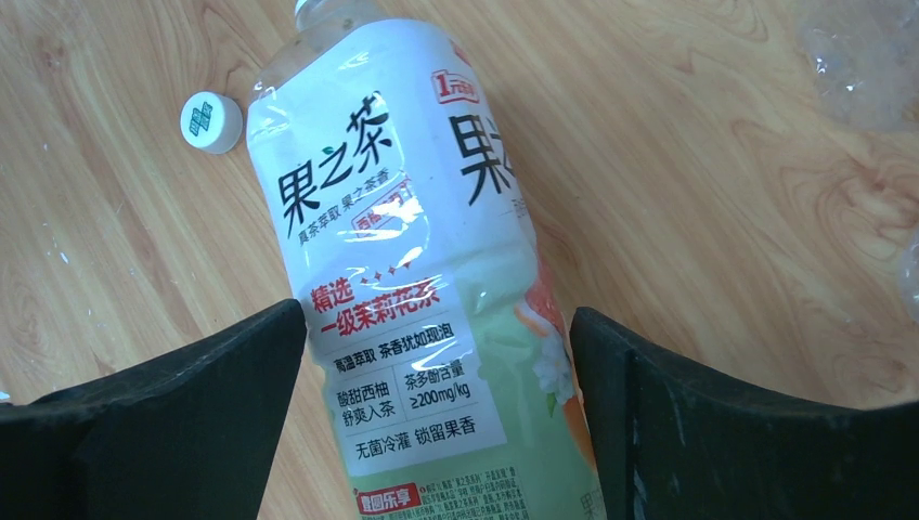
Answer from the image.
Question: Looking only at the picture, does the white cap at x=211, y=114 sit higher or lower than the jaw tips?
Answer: higher

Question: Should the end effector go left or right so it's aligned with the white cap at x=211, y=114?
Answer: left

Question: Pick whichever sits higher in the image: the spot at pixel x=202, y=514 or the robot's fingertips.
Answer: the robot's fingertips

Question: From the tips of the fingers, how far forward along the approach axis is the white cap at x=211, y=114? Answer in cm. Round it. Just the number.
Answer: 12

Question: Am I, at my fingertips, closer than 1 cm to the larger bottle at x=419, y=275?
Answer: no

